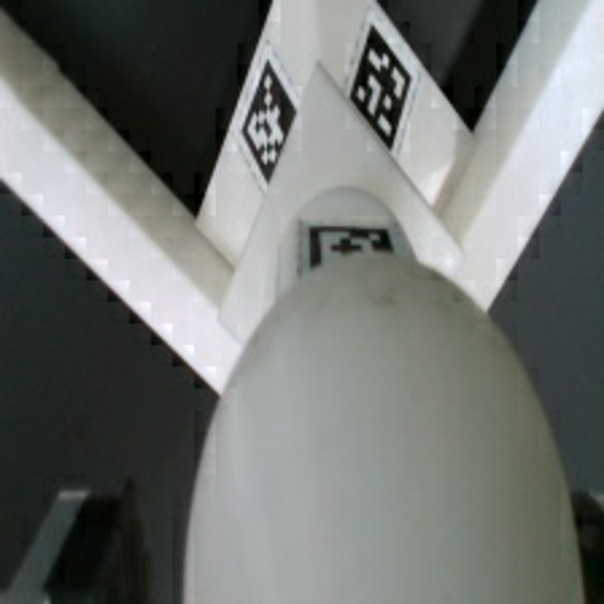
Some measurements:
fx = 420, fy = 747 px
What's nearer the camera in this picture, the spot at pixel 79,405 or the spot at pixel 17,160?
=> spot at pixel 17,160
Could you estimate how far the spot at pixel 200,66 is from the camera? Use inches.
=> 7.0
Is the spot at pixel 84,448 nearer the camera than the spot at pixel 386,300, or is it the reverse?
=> spot at pixel 386,300
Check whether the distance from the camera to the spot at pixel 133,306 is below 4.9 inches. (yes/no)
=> No.
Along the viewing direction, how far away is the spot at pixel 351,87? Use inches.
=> 6.2
